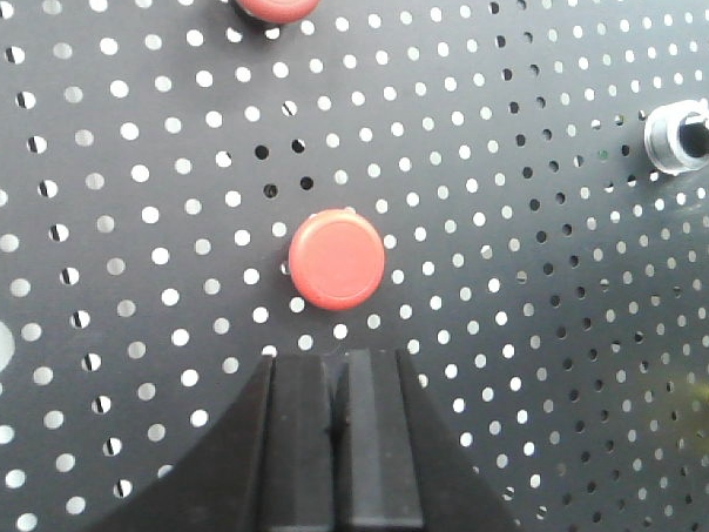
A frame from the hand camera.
How much more distant from the viewpoint is point (616, 107) than point (175, 127) in cm? Leave out the unit.

8.3

How far are the smaller red button seen at (337, 262) and point (61, 526) from each other in cm? Leave out the unit.

13.2

Give me the range from the camera to point (575, 187). In cm, please. Leave out the unit.

28.8

How far into the scene is point (263, 86), counting from the camera in cm? Leave out the unit.

22.7

Answer this for the image: point (61, 526) closer to the camera than point (356, 357)?

no

What's the depth to the smaller red button seen at (337, 262) in cm? Leave out the unit.

22.0

